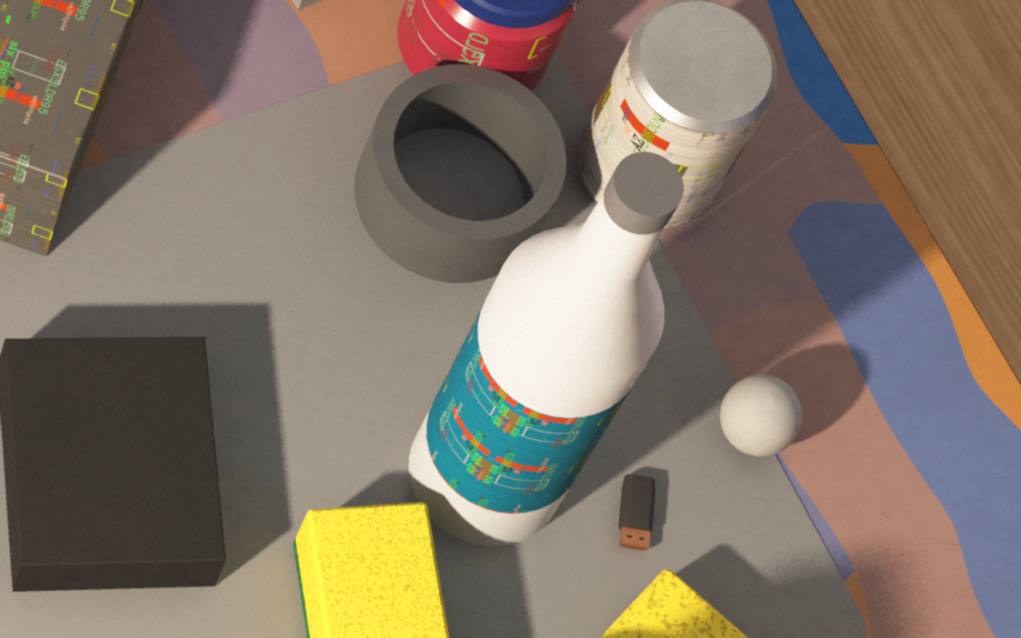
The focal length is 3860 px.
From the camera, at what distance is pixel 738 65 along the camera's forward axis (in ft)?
6.076

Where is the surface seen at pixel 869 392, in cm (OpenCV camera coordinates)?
(17.8, 3.7, 191.9)

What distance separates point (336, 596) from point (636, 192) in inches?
11.19

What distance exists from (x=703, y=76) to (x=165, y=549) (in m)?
0.344

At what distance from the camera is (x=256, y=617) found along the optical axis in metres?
1.791

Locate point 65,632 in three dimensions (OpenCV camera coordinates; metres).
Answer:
(-0.204, 0.143, 1.767)

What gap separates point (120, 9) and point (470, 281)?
0.722 feet

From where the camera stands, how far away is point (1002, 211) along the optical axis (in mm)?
2864

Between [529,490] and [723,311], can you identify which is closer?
[529,490]

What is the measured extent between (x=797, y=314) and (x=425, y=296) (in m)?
0.190

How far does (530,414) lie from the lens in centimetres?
170.6

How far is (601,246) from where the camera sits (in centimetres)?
161.4

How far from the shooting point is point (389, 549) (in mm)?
1779

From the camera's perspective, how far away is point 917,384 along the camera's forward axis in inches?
75.88

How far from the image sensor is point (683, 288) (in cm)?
192.0

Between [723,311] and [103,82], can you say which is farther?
[723,311]

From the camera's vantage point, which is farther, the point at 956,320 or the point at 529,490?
the point at 956,320
